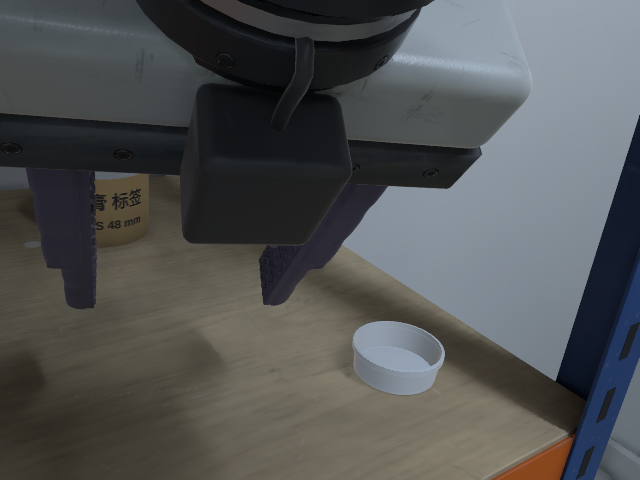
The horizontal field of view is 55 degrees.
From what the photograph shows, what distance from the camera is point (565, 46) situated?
91.7 centimetres

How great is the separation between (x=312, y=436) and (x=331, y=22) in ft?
0.729

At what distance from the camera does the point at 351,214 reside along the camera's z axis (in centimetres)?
21.4

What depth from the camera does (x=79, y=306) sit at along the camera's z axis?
0.259 metres

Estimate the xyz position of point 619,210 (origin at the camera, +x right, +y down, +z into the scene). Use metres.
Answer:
(0.152, -0.015, 0.310)

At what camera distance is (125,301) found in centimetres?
37.9

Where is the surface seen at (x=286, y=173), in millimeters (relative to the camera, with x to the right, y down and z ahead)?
(-7, -13, 122)

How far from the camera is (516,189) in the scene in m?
0.985

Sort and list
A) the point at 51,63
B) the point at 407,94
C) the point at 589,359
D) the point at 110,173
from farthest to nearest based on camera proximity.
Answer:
the point at 110,173 > the point at 589,359 > the point at 407,94 > the point at 51,63

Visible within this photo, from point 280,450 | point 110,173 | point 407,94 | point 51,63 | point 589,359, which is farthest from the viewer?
point 110,173

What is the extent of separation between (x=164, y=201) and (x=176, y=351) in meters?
0.237

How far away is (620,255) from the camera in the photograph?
12.30 inches

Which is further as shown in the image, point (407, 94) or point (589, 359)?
point (589, 359)

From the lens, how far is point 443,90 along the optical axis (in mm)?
138

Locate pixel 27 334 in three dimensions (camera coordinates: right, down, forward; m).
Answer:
(-0.161, 0.052, 0.336)

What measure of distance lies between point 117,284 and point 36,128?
0.917 ft

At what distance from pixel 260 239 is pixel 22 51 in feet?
0.208

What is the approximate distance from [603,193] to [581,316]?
0.916 m

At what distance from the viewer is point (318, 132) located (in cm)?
12.7

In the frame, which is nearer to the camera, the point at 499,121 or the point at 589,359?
the point at 499,121

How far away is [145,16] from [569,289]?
1235mm

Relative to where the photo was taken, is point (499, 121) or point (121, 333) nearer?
point (499, 121)

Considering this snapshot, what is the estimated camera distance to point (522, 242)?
105.5cm
